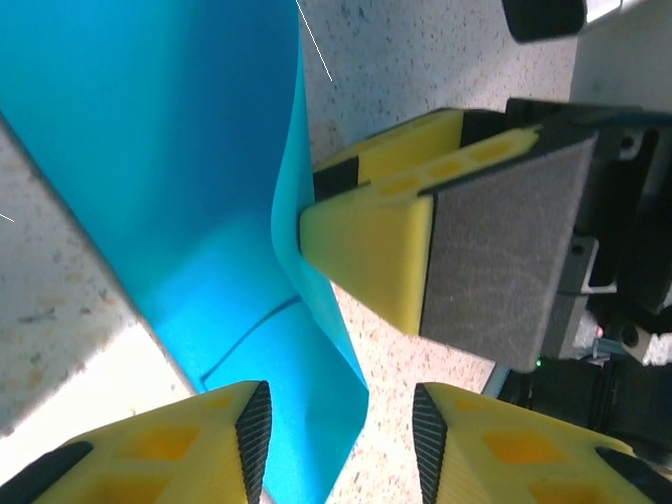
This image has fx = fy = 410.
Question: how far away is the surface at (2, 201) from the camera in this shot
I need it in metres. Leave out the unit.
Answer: 0.08

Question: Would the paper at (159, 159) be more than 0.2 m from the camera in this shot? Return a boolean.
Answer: False

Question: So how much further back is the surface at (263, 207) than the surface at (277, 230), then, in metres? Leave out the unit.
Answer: 0.02

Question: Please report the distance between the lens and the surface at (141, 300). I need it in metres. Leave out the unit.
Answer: 0.11

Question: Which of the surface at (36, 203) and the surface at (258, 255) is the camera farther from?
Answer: surface at (258, 255)

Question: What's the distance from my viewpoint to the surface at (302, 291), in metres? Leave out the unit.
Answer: 0.13

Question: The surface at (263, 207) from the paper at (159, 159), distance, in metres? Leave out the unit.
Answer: 0.04

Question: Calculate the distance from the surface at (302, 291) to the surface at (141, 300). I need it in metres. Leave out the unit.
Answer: 0.05

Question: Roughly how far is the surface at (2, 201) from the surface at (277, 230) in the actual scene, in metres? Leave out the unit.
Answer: 0.06

